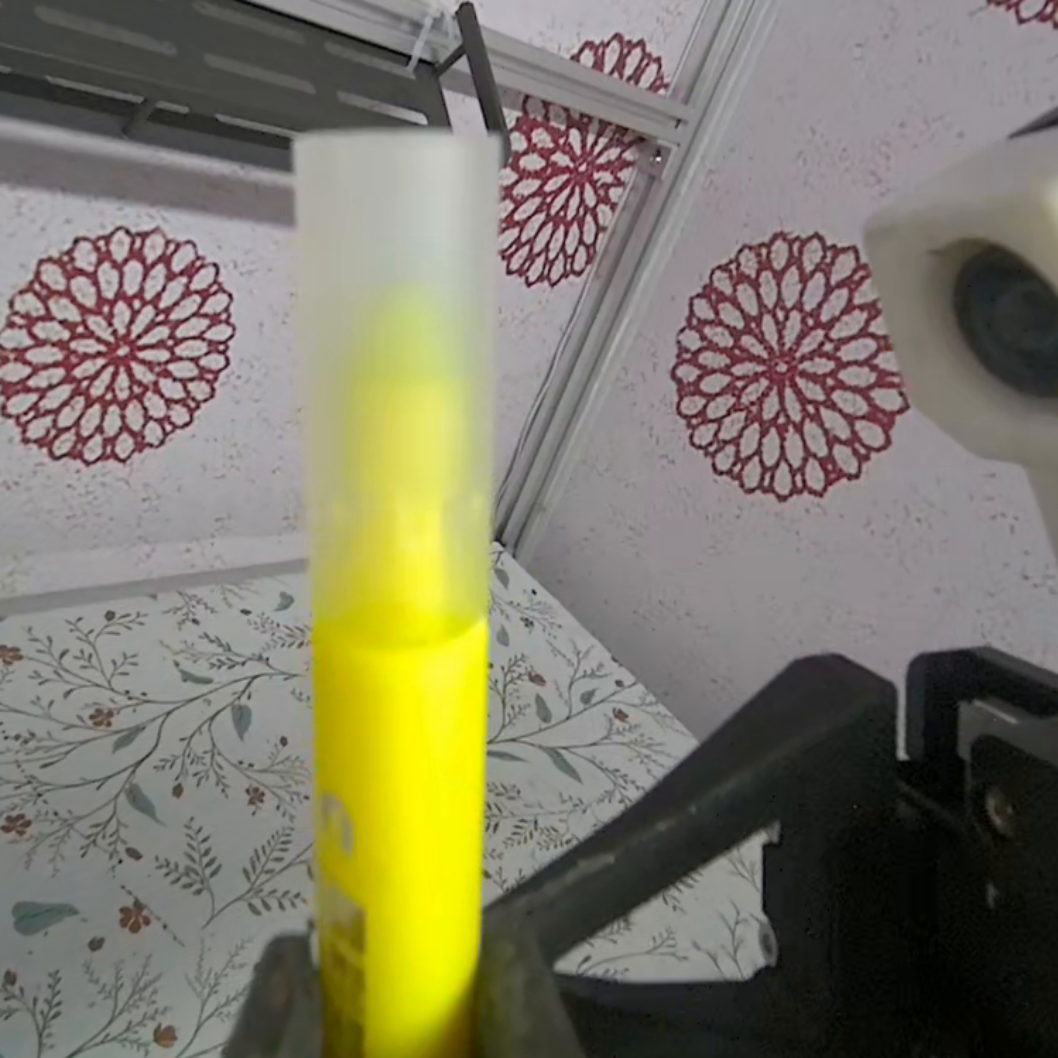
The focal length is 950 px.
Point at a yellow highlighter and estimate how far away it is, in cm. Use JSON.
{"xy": [397, 191], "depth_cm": 6.8}
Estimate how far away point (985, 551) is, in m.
0.69
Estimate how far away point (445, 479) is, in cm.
7.3
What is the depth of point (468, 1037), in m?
0.08
